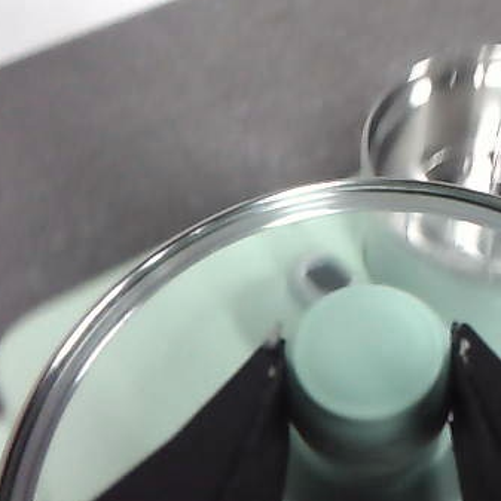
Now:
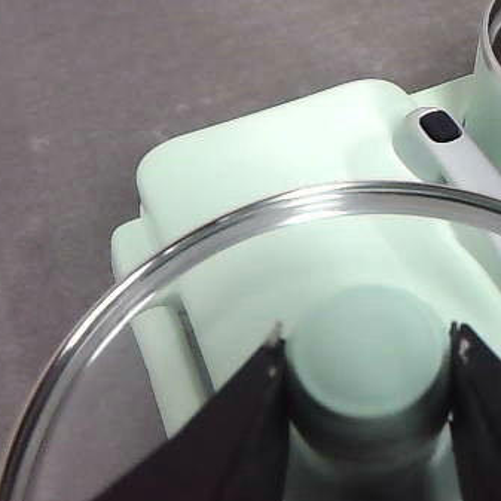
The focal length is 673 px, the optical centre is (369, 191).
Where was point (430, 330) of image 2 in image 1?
moved
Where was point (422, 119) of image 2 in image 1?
[307, 271]
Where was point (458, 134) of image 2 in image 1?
[348, 285]
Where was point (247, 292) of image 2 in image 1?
out of view
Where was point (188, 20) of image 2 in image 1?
[59, 136]
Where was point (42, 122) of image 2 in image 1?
out of view
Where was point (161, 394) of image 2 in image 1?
out of view
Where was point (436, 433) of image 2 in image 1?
on the gripper
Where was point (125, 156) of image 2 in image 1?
out of view
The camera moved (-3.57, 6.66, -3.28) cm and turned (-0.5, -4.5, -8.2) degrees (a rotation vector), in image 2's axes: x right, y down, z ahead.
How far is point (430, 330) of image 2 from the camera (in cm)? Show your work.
Same point in image 1: it moved, so can't triangulate
Estimated depth ≈ 11.7 cm
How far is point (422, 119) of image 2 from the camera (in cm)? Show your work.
Same point in image 1: (307, 271)
Lens distortion: small
Corrected for the turn = (307, 271) rotated by (0.5, 4.5, 8.2) degrees = (350, 259)
Parallax in y = 259 − 119 = 140 px
Pixels from centre = 259 − 191 = 68 px
Depth = (focal length × move down − pixels from centre × move ahead) / parallax = (673 × 6.66 − 68 × (-3.28)) / 140 = (4482.18 − (-223.04)) / 140 = 4705.22 / 140 = 33.6 cm
